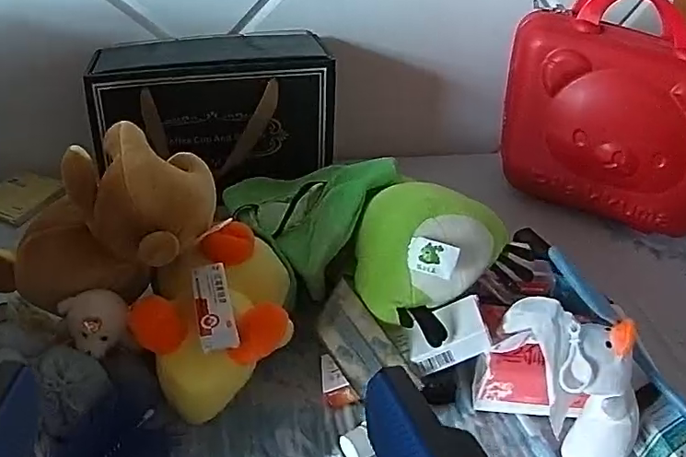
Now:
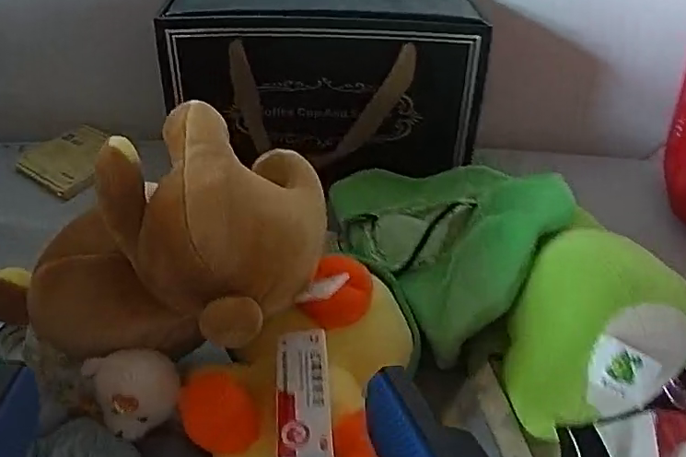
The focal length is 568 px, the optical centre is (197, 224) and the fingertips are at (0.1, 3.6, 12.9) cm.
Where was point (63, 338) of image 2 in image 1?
[43, 288]
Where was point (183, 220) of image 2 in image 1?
[123, 185]
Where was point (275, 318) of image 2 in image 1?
[188, 252]
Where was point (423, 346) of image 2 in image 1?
[297, 281]
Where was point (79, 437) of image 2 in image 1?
[60, 352]
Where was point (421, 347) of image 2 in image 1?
[296, 282]
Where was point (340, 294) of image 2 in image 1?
[231, 240]
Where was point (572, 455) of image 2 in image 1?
[411, 324]
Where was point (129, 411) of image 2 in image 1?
[95, 329]
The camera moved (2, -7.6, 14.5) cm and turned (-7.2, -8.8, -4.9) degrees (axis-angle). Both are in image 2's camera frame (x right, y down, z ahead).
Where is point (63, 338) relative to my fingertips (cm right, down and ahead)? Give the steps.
Match in image 1: (43, 288)
Lens distortion: small
Without the rotation = (43, 288) rotated by (7.2, 8.8, 4.9) degrees = (132, 206)
Parallax in y = 206 - 338 = -132 px
Pixels from centre = 206 - 224 = -18 px
Depth = (focal length × move down - pixels from centre × move ahead) / parallax = (568 × (-7.6) - (-18) × 14.5) / (-132) = (-4316.8 - (-261)) / (-132) = -4055.8 / (-132) = 30.7 cm
Right of the camera ≈ -7.5 cm
Down from the camera ≈ 6.4 cm
From the fingertips = (right, down, depth) - fingertips = (-7.5, 6.4, 30.7) - (0.1, 3.6, 12.9) = (-7.6, 2.8, 17.8) cm
Would closing now pinch that exact spot? no
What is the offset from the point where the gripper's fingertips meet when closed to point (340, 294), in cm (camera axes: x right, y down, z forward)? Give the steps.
Match in image 1: (231, 240)
Lens distortion: small
Without the rotation = (231, 240) rotated by (7.2, 8.8, 4.9) degrees = (322, 175)
Parallax in y = 175 - 294 = -119 px
Pixels from centre = 175 - 224 = -49 px
Depth = (focal length × move down - pixels from centre × move ahead) / parallax = (568 × (-7.6) - (-49) × 14.5) / (-119) = (-4316.8 - (-710.5)) / (-119) = -3606.3 / (-119) = 30.3 cm
Right of the camera ≈ 7.9 cm
Down from the camera ≈ 3.8 cm
From the fingertips = (right, down, depth) - fingertips = (7.9, 3.8, 30.3) - (0.1, 3.6, 12.9) = (7.8, 0.2, 17.4) cm
Would closing now pinch that exact spot? no
